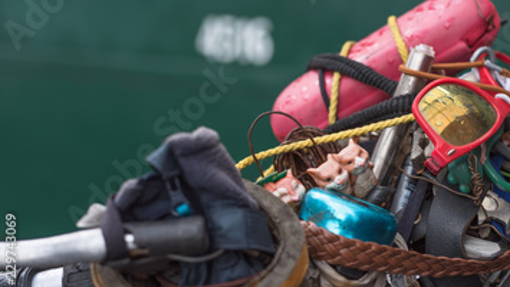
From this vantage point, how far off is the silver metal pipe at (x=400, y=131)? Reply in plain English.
I'd say 691 millimetres.
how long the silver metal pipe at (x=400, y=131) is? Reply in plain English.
It's about 104 millimetres long.
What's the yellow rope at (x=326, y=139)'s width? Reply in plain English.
It's about 5 millimetres across.
